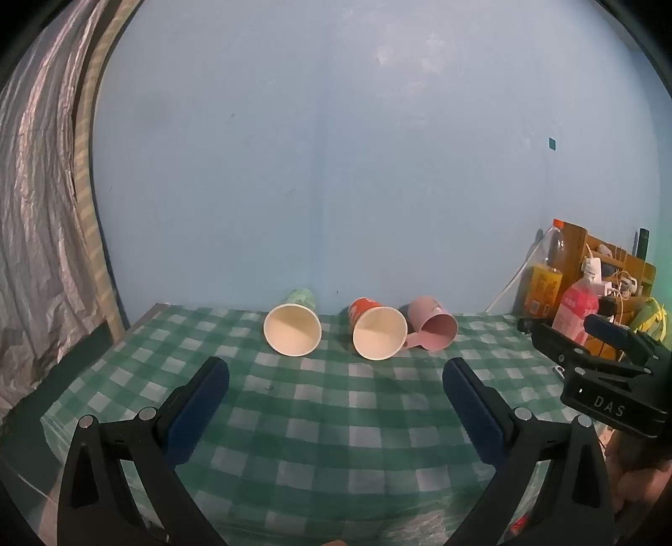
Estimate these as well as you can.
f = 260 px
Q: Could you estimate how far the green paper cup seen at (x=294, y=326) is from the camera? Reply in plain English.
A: From the viewpoint of this photo, the green paper cup seen at (x=294, y=326) is 41.0 cm away.
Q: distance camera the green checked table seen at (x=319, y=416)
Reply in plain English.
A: The green checked table seen at (x=319, y=416) lies at roughly 28.0 cm from the camera.
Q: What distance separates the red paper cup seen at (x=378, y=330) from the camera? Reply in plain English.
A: The distance from the camera to the red paper cup seen at (x=378, y=330) is 41.2 cm.
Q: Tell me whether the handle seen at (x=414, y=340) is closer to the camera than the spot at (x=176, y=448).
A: No.
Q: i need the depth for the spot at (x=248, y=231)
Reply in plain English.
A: Measured from the camera, the spot at (x=248, y=231) is 46.4 cm away.
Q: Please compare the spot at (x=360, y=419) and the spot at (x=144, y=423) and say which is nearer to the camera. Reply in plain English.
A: In this photo, of the spot at (x=360, y=419) and the spot at (x=144, y=423), the one closer to the camera is the spot at (x=144, y=423).
